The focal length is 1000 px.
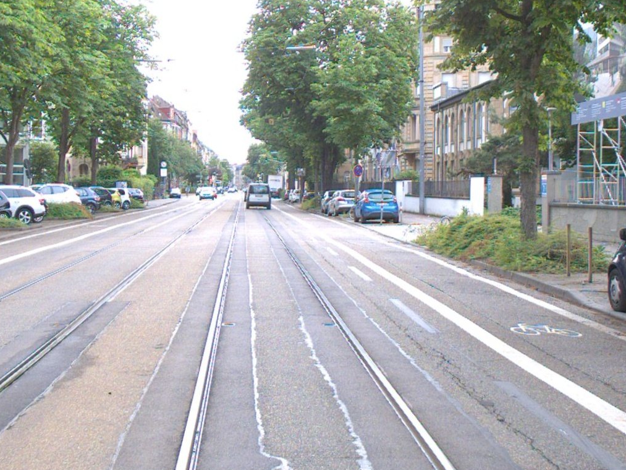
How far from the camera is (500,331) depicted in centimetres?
1144

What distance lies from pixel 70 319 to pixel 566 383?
6002 millimetres

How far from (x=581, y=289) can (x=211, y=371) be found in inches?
364

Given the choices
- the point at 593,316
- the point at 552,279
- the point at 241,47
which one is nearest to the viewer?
the point at 593,316

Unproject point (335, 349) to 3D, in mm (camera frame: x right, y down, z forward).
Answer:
(219, 1051, 9750)

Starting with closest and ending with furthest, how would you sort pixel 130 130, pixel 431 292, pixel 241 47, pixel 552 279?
1. pixel 431 292
2. pixel 552 279
3. pixel 241 47
4. pixel 130 130

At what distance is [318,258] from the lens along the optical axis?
21909 millimetres

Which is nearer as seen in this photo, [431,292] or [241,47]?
[431,292]

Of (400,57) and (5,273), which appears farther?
(400,57)

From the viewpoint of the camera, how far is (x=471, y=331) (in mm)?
11334

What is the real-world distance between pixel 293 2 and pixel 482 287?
52.1 meters

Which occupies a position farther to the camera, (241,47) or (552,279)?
(241,47)

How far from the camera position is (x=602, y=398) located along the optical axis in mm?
7842

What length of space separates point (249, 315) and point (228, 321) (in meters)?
0.61

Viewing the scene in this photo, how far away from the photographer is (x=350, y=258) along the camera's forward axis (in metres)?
22.1

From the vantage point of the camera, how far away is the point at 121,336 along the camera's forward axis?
10.2 meters

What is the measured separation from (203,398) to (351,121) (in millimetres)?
46202

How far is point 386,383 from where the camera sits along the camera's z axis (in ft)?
26.8

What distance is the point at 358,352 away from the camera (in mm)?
9490

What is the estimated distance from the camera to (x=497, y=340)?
10716 mm

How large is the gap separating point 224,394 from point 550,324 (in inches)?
232

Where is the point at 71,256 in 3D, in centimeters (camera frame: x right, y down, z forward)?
(-540, 46, 2213)

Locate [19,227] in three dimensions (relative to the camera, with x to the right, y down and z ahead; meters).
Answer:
(-9.95, -0.21, 33.38)
